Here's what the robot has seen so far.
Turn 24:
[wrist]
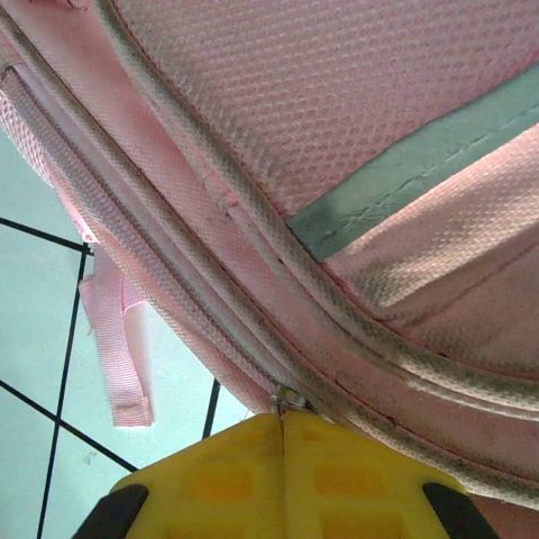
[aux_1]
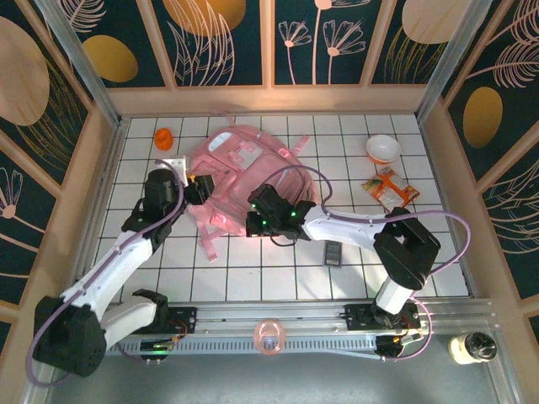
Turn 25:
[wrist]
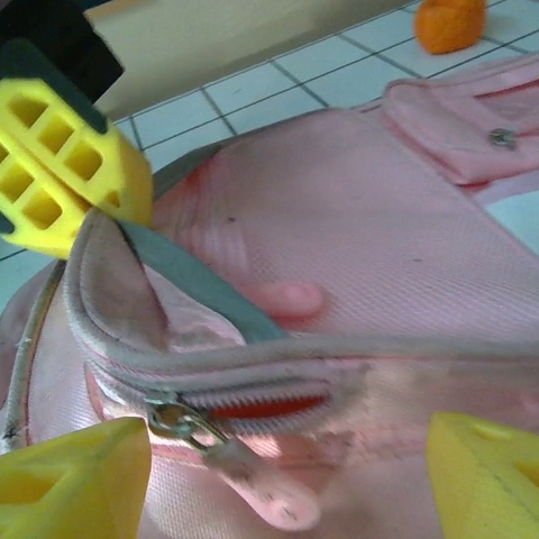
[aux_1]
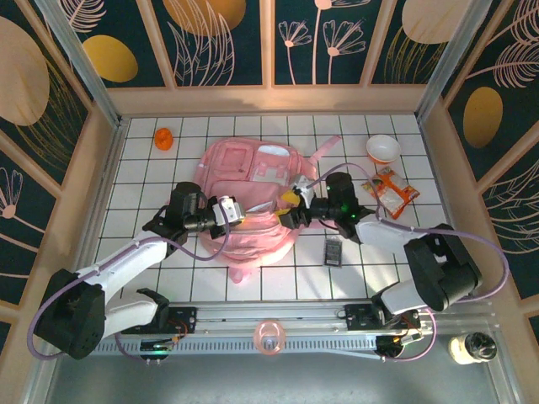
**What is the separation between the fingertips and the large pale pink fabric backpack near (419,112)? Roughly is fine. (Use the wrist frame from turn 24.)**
I'd put it at 3 in.

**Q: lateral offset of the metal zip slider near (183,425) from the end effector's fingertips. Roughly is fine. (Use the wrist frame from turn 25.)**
Best guess: 1 in to the left.

